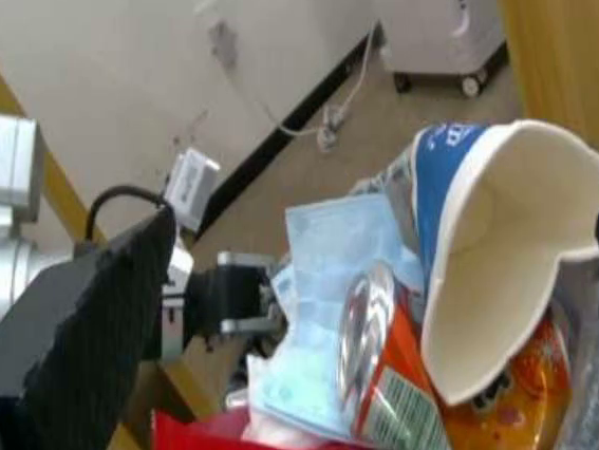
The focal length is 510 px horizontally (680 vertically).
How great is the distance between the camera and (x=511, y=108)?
1085mm

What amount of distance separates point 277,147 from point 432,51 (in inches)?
20.76

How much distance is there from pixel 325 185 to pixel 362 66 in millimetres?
484

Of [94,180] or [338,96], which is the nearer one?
[94,180]

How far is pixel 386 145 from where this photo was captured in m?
1.265

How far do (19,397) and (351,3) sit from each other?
163.6 cm

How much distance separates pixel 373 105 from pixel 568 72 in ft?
2.202

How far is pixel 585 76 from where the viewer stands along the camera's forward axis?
2.593ft

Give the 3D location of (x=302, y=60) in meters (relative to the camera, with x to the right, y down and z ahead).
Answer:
(0.012, -0.373, 1.557)

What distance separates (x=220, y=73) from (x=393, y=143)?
0.514 m

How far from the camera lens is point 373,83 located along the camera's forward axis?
152.1 cm

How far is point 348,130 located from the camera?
1.418 metres

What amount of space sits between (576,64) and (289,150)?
85.8cm

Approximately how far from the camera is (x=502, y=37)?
45.08 inches

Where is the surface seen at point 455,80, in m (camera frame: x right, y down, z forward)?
(0.397, -0.275, 1.270)

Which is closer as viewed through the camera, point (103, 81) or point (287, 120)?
point (103, 81)

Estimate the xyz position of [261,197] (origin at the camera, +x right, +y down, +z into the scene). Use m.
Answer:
(-0.101, -0.058, 1.416)

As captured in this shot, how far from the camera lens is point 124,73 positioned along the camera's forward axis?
1324 millimetres

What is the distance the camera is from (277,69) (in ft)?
5.004

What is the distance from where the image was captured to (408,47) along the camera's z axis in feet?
4.161
